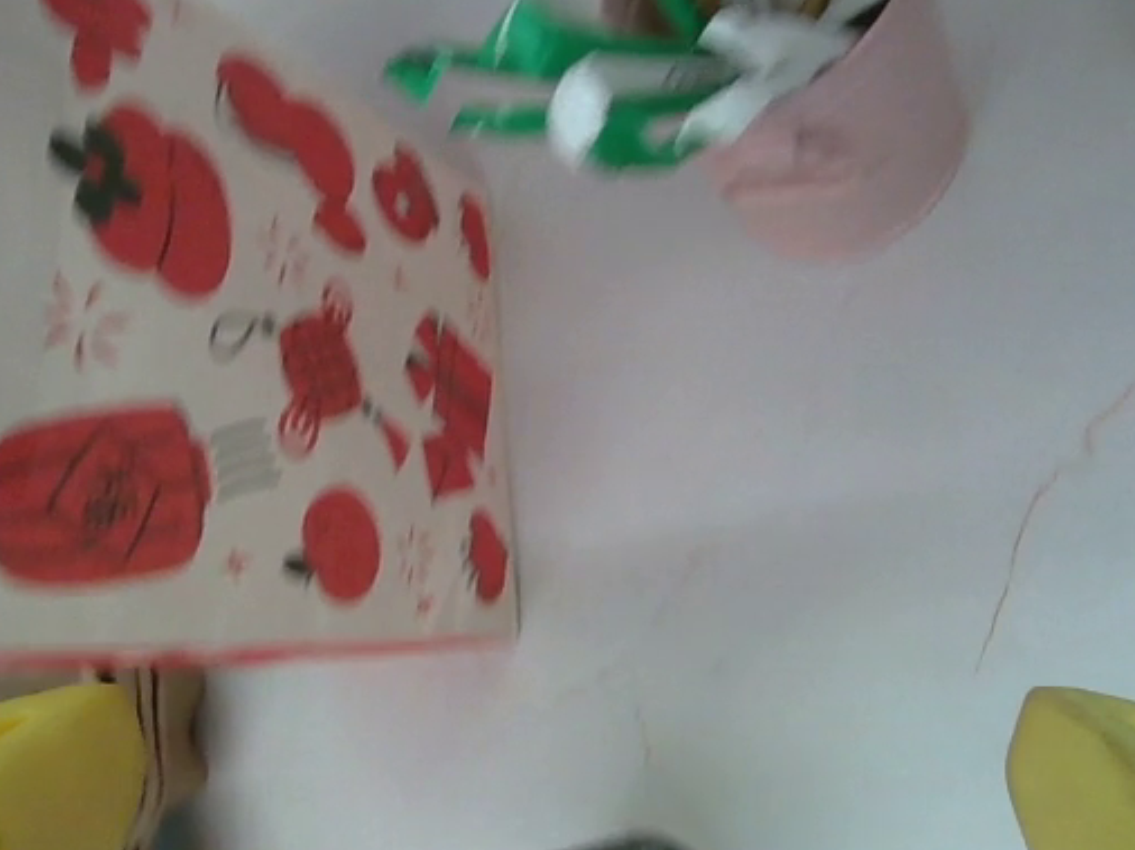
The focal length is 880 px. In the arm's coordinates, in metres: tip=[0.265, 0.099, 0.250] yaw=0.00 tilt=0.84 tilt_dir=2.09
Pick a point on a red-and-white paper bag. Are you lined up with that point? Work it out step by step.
Red-and-white paper bag: pixel (167, 308)
Where the gripper would land if lowered vertically: (909, 662)
Gap right in the picture ≈ -0.158 m
Gap up in the picture ≈ 0.096 m
Picture right, in the arm's axes = (cos(yaw), sin(yaw)) = (cos(0.00), sin(0.00)) = (1.000, 0.000)
Picture up, in the arm's axes = (-sin(yaw), cos(yaw)) = (0.000, 1.000)
Move = gap right × picture right + gap up × picture up = -0.158 × (1.000, 0.000) + 0.096 × (0.000, 1.000) = (-0.158, 0.096) m
New position = tip + move = (0.265, 0.099) + (-0.158, 0.096) = (0.107, 0.195) m
Length of the move = √((-0.158)² + 0.096²) = 0.185 m
Lined up (within 0.02 m)? 0.185 ≥ 0.02, so no
